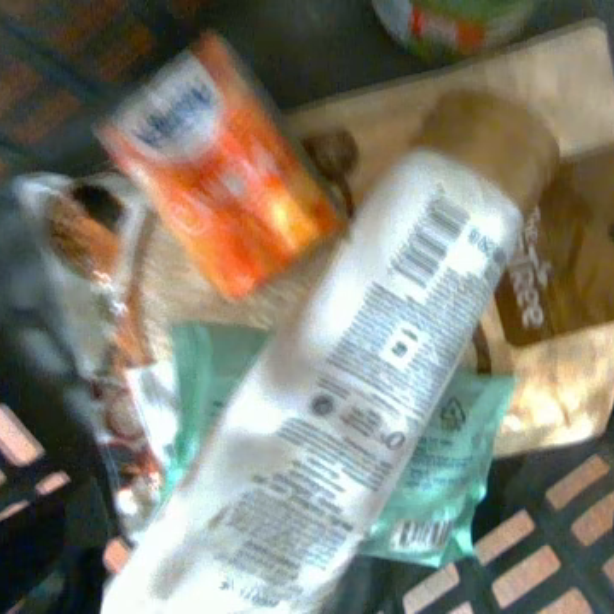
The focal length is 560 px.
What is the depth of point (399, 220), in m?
0.166
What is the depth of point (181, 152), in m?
0.184
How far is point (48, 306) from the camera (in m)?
0.226
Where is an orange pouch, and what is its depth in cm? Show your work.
Position in the image: (190, 137)
Edges: (153, 78), (288, 265)
Size in pixels = sqrt((288 - 153)^2 + (265 - 78)^2) = 231 px
Physical size: about 7.7 cm
Distance = focal length * physical size / size in pixels = 560 * 7.7 / 231 = 18.7 cm
